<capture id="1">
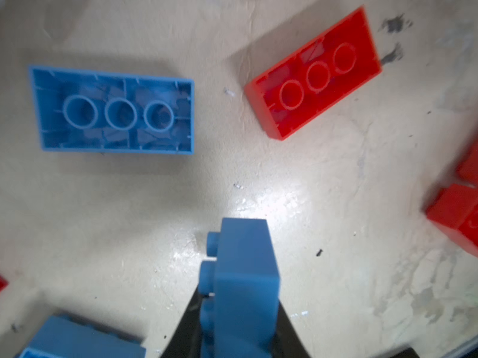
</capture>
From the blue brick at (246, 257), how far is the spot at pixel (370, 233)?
Around 140 mm
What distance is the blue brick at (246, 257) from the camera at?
Around 66 mm
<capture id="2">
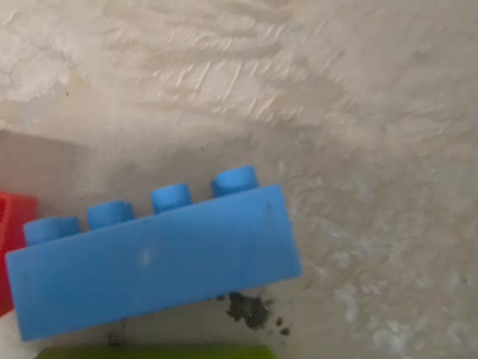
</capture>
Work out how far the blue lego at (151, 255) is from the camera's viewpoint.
Around 86 mm
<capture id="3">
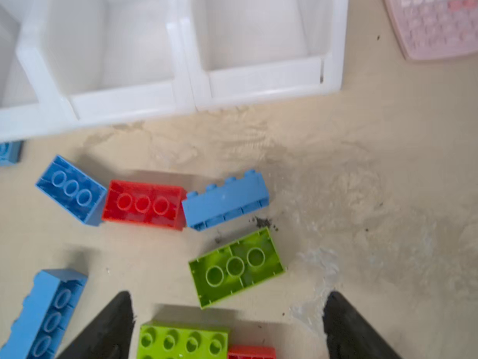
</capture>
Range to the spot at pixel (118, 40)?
Around 282 mm
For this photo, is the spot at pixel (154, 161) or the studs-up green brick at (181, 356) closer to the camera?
The studs-up green brick at (181, 356)
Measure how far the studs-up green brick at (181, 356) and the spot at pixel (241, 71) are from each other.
Around 200 mm
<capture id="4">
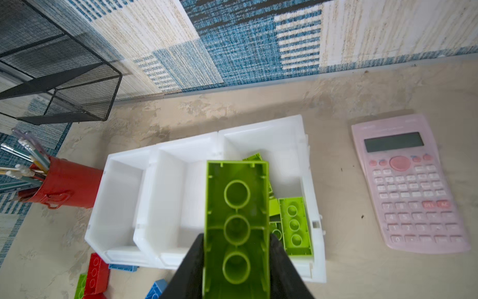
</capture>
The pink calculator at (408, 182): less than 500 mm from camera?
Yes
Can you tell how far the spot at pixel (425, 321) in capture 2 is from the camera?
Around 127 mm
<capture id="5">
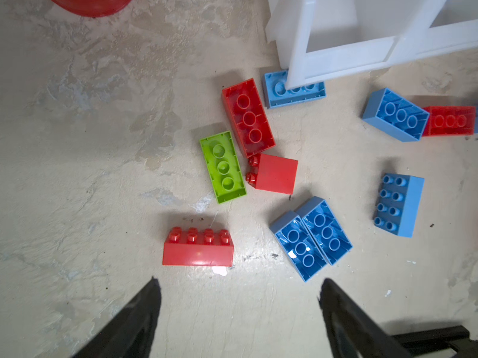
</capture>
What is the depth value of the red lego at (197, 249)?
Around 186 mm
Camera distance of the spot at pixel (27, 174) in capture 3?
Around 253 mm
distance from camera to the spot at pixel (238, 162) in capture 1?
Around 126 mm
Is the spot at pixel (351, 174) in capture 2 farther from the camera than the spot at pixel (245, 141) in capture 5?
No
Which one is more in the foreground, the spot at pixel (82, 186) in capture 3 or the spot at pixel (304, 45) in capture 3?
The spot at pixel (82, 186) in capture 3
